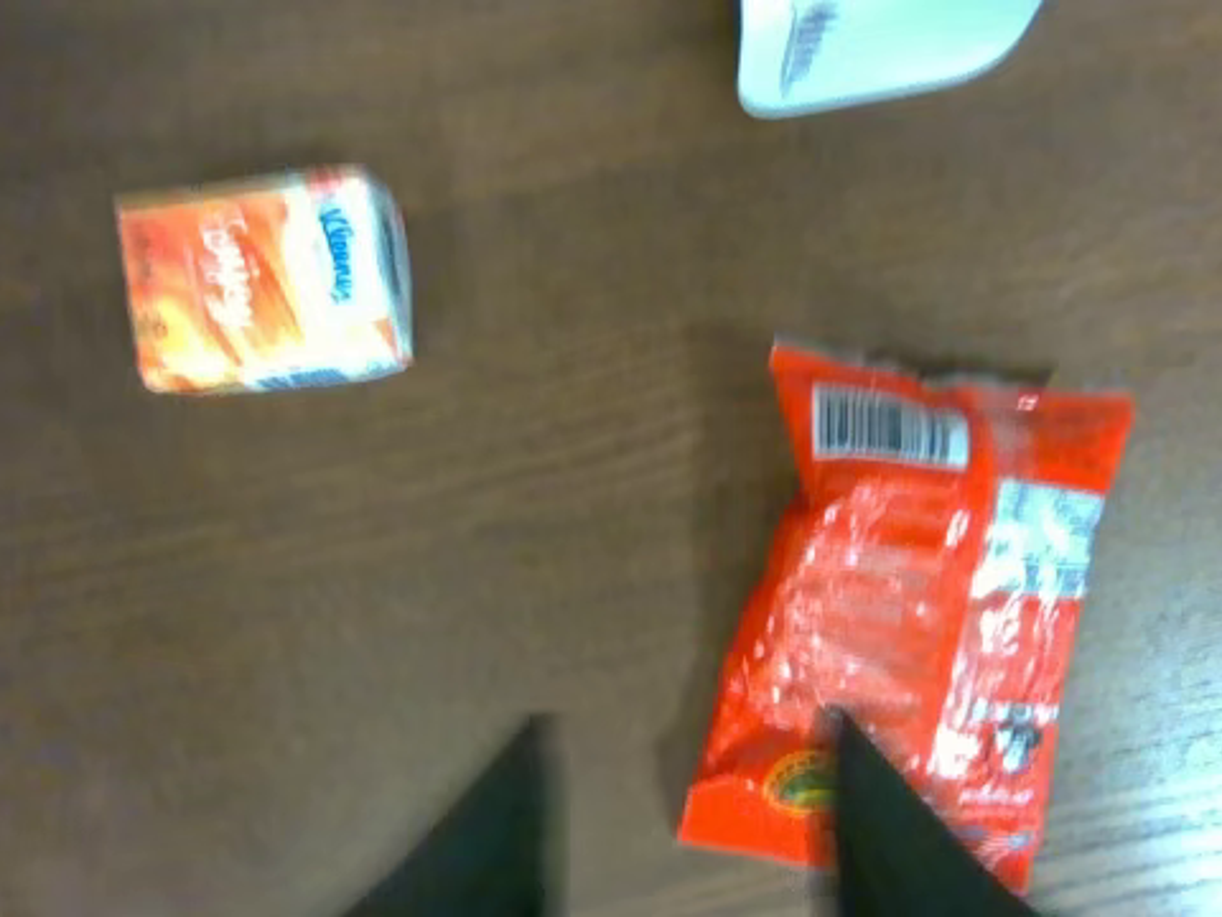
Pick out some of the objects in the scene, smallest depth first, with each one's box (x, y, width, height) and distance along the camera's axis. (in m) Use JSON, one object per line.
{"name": "red snack bag", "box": [680, 346, 453, 546], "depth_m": 0.231}
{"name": "orange and white box", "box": [117, 166, 295, 226], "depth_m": 0.235}

